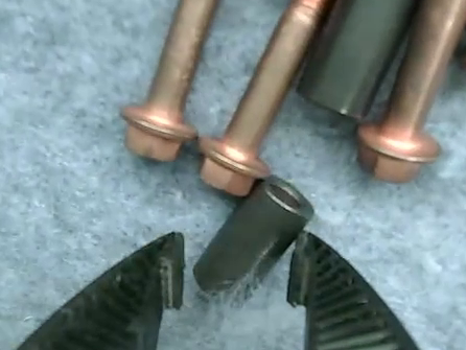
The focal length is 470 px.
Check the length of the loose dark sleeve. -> 0.035 metres
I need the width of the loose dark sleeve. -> 0.016 metres
